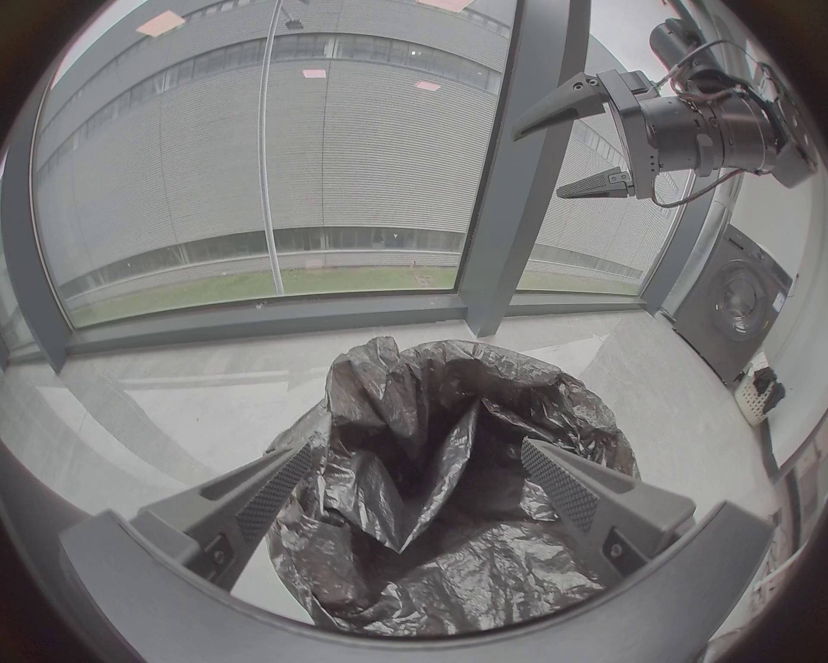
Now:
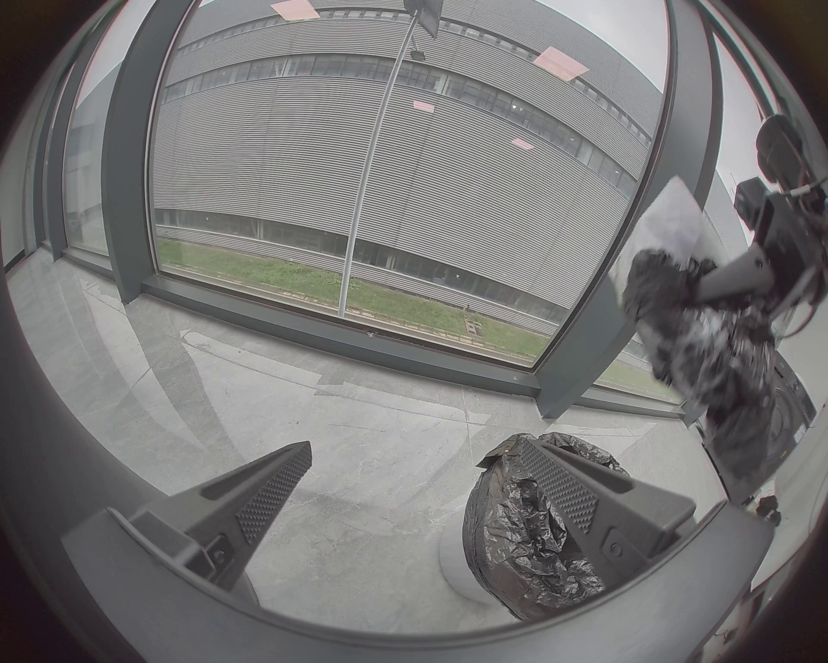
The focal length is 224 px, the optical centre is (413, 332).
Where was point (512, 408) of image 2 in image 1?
[437, 336]
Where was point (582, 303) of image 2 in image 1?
[481, 199]
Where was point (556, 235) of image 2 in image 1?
[418, 130]
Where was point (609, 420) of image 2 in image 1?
[561, 323]
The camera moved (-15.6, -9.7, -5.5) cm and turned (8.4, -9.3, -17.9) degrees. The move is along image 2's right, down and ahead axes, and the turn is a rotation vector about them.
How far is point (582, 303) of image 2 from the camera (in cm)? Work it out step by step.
Match in image 1: (481, 199)
Lens distortion: too large to triangulate
Estimated depth ≈ 54.3 cm
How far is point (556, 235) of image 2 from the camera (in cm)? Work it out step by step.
Match in image 1: (418, 130)
Lens distortion: too large to triangulate
Estimated depth ≈ 46.5 cm
